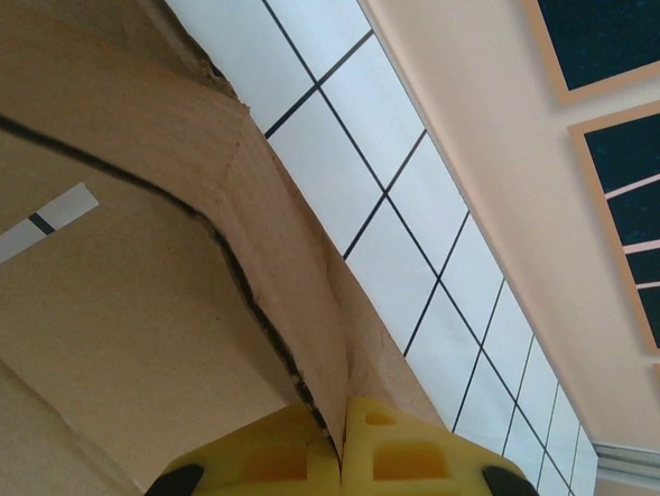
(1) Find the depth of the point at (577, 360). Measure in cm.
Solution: 59.8 cm
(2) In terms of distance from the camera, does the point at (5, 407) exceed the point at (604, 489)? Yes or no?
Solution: No
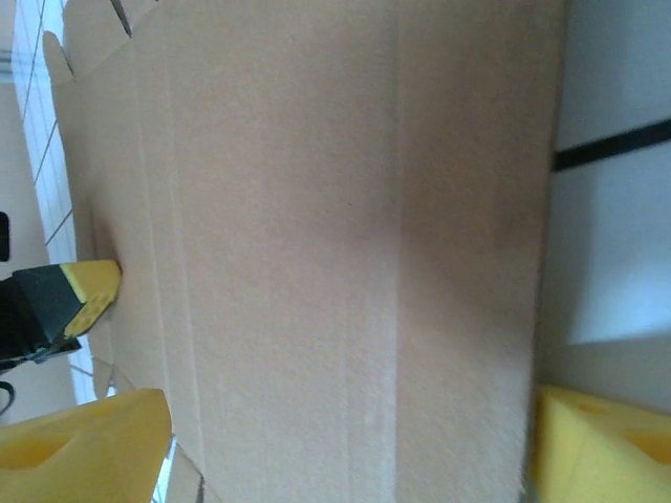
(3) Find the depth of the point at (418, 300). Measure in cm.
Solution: 11.9 cm
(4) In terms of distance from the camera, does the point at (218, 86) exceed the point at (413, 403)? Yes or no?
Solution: Yes
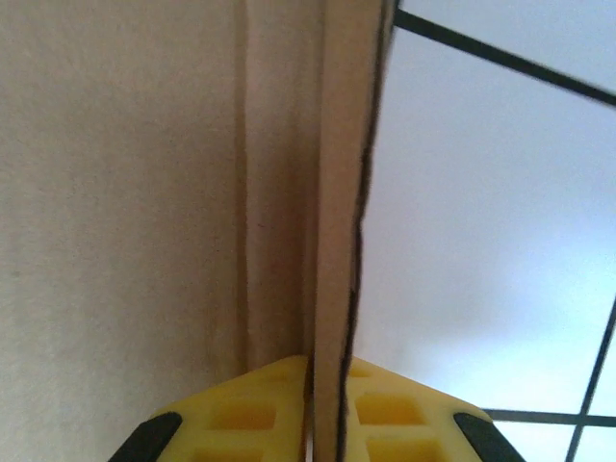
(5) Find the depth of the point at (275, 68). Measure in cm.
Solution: 8.4 cm
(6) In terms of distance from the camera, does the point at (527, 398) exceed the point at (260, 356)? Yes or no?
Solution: Yes
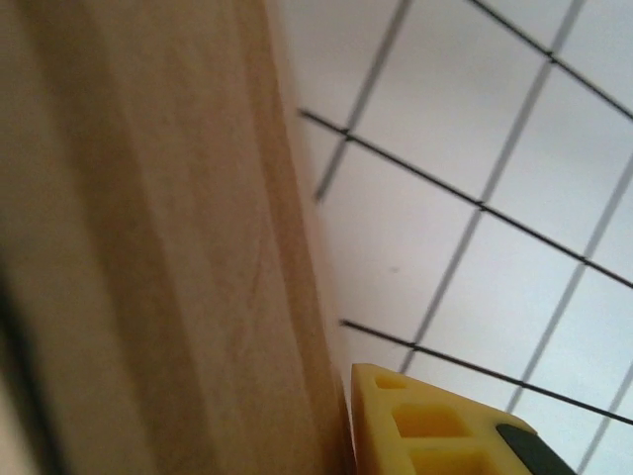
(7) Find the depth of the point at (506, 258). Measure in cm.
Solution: 26.0 cm
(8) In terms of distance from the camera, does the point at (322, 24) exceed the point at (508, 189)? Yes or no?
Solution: No
